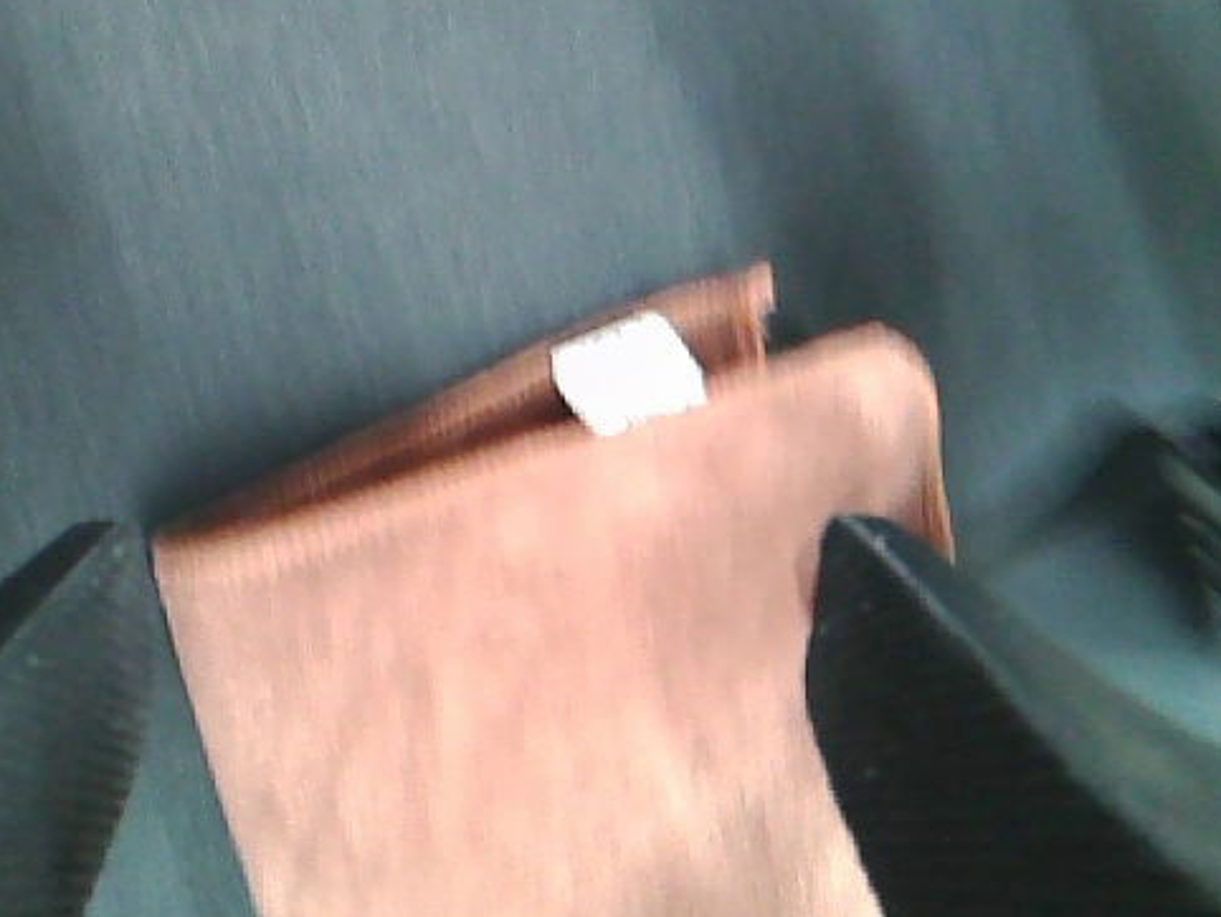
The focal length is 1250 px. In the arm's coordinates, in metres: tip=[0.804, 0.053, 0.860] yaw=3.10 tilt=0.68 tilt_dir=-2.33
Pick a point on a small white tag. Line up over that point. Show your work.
Small white tag: at (629, 373)
Where the gripper would land: (138, 524)
Offset right in the image: about 0.110 m
Offset up in the image: about 0.032 m
Image right, in the arm's axes = (cos(yaw), sin(yaw)) = (cos(3.10), sin(3.10)) = (-0.999, 0.042)
Image up, in the arm's axes = (-sin(yaw), cos(yaw)) = (-0.042, -0.999)
Move = offset right * image right + offset up * image up = 0.110 * (-0.999, 0.042) + 0.032 * (-0.042, -0.999) = (-0.111, -0.027) m
Target = tip + move = (0.804, 0.053) + (-0.111, -0.027) = (0.693, 0.026) m
Length of the move = sqrt((-0.111)^2 + (-0.027)^2) = 0.114 m
Lined up before moving (within 0.02 m)? 0.114 >= 0.02, so no
